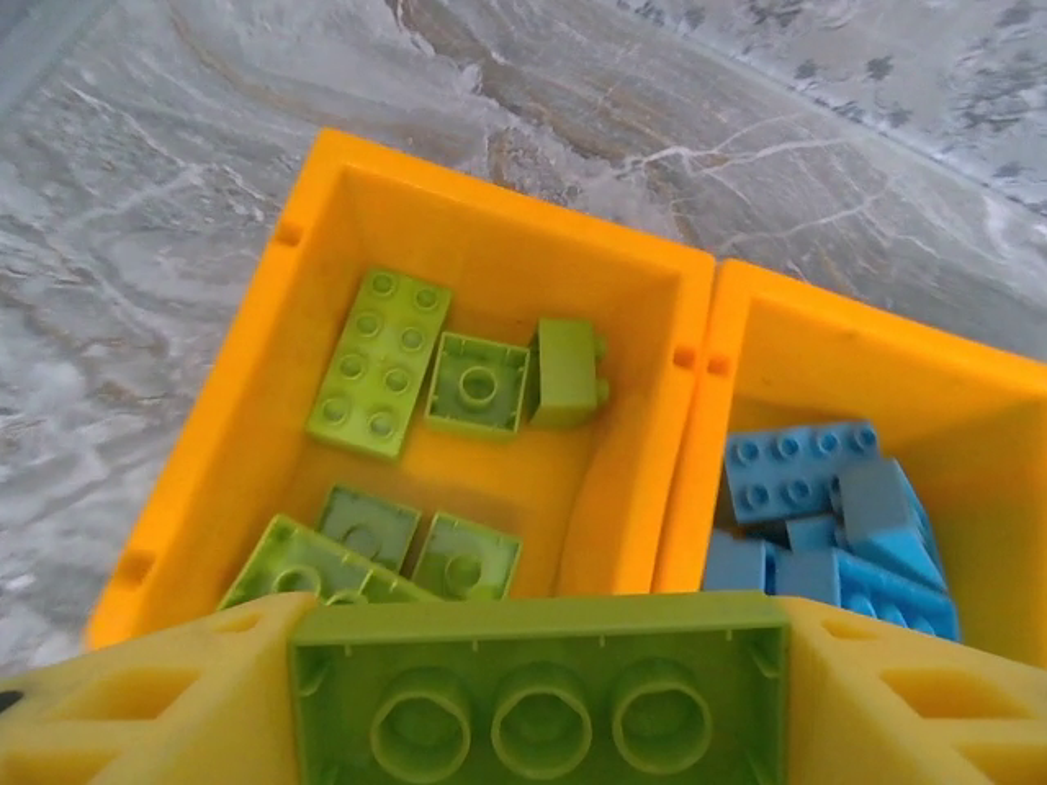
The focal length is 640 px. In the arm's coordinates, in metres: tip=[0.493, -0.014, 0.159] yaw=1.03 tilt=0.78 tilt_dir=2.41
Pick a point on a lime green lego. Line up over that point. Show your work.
Lime green lego: at (540, 686)
Going straight down, the gripper lands at: (540, 634)
Gap right in the image ≈ -0.003 m
Gap up in the image ≈ -0.005 m
Image right, in the arm's axes = (cos(yaw), sin(yaw)) = (cos(1.03), sin(1.03)) = (0.515, 0.857)
Image up, in the arm's axes = (-sin(yaw), cos(yaw)) = (-0.857, 0.515)
Move = gap right × image right + gap up × image up = -0.003 × (0.515, 0.857) + (-0.005) × (-0.857, 0.515) = (0.003, -0.005) m
Target = tip + move = (0.493, -0.014) + (0.003, -0.005) = (0.496, -0.019) m
Length of the move = √(0.003² + (-0.005)²) = 0.006 m
Lined up to begin with (within 0.02 m)? 0.006 < 0.02, so yes
